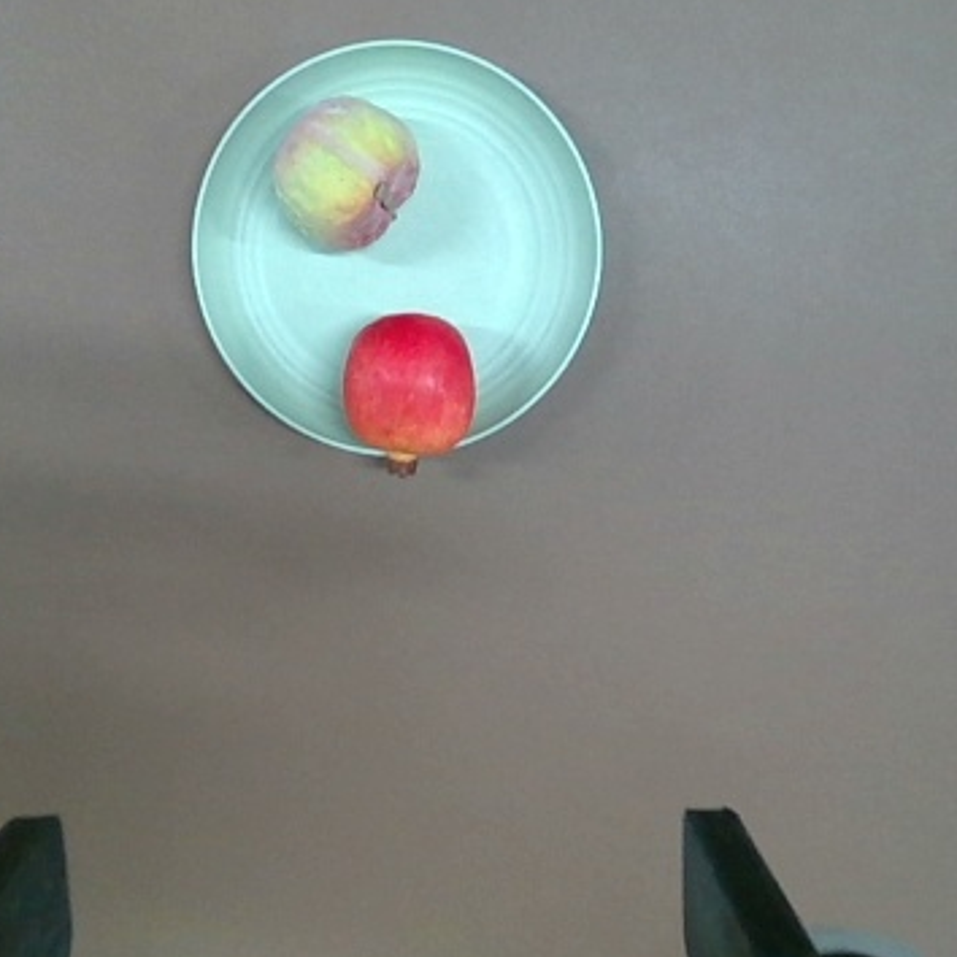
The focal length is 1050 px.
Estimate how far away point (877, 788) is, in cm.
64.7
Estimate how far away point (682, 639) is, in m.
0.63
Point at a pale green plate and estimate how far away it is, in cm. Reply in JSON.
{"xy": [487, 250], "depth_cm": 59.3}
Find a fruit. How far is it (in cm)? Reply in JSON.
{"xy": [350, 155], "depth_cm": 52.3}
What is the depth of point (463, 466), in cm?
61.9
